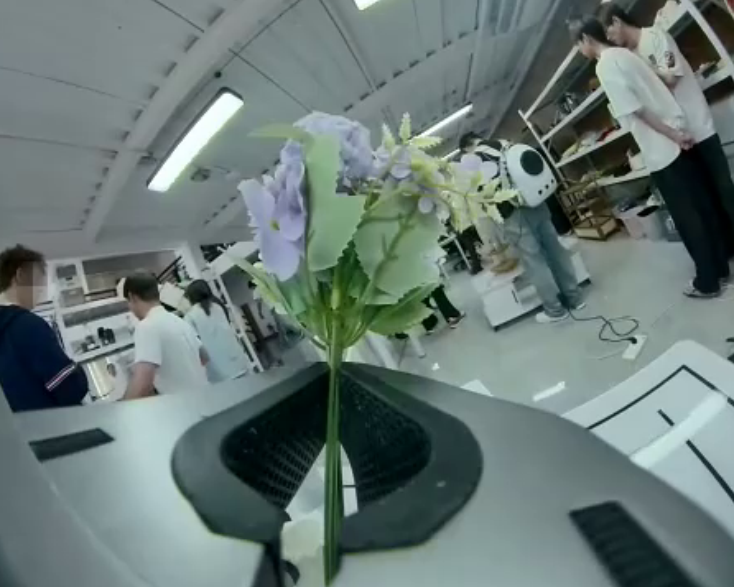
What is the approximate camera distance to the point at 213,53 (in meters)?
0.906

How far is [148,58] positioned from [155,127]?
509mm

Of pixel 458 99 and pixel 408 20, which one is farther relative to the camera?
pixel 458 99

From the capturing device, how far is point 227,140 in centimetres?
201.6

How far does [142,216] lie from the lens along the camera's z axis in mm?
2322

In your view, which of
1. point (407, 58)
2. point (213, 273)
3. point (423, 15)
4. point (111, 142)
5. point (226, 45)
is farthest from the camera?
point (213, 273)

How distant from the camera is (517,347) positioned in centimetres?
178.8

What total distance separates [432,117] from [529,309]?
12.130ft

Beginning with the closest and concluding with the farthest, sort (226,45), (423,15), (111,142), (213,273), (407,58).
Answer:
(226,45) < (111,142) < (423,15) < (407,58) < (213,273)

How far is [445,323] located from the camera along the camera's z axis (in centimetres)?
293.2

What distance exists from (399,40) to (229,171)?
88.25 inches

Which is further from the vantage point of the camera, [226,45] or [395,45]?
[395,45]

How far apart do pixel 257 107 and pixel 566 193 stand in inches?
155.21

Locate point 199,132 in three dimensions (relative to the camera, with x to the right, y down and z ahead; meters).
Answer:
(-1.173, -1.098, 1.283)

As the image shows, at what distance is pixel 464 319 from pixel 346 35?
301.3 cm

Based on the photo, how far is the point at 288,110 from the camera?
2.056m

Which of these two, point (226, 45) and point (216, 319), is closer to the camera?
point (226, 45)

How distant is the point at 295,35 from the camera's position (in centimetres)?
119.5

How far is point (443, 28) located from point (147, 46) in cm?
274.4

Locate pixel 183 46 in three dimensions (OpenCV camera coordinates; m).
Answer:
(-1.144, -1.510, 0.832)

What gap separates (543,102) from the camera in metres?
2.361

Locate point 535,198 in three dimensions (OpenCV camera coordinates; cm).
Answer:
(109.5, -55.6, 138.6)

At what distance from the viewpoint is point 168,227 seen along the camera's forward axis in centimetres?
297.0
